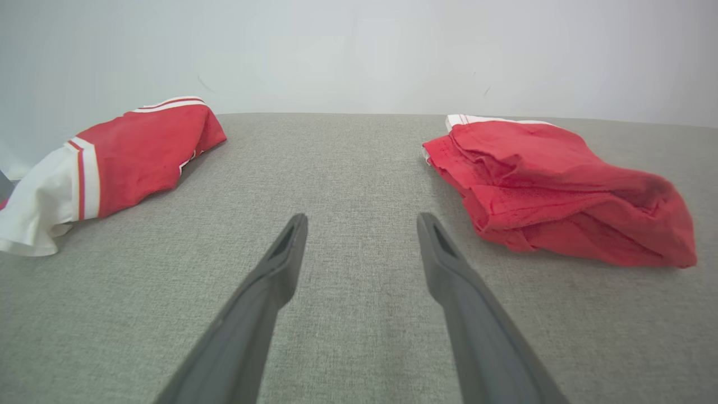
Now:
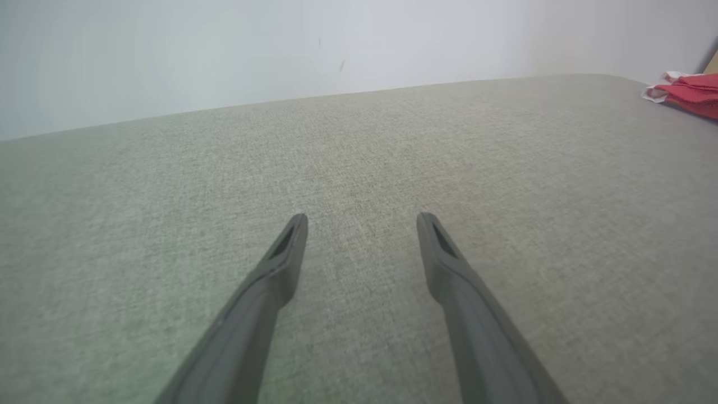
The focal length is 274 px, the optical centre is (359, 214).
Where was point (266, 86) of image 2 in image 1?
[425, 105]
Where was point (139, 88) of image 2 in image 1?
[346, 96]
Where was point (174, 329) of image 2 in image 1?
[432, 196]
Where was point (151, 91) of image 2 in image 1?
[352, 99]
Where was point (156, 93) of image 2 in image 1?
[354, 100]
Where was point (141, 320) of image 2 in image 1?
[419, 191]
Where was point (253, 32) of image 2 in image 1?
[428, 69]
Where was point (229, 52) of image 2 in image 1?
[408, 80]
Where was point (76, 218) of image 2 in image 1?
[373, 155]
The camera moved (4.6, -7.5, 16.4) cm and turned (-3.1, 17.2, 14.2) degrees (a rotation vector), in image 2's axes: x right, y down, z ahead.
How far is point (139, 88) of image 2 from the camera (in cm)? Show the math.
In image 1: (346, 96)
Lens distortion: too large to triangulate
Depth ≈ 36.8 cm
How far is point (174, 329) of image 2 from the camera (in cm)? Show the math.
In image 1: (432, 196)
Lens distortion: small
Without the rotation = (432, 196) rotated by (3.1, -17.2, -14.2) degrees = (341, 175)
Parallax in x = 341 - 174 = 167 px
Pixels from centre = 341 - 359 = -18 px
Depth = (focal length · move right - pixels from centre · move ahead) / parallax = (274 · 4.6 - (-18) · 16.4) / 167 = (1260.4 - (-295.2)) / 167 = 1555.6 / 167 = 9.3 cm
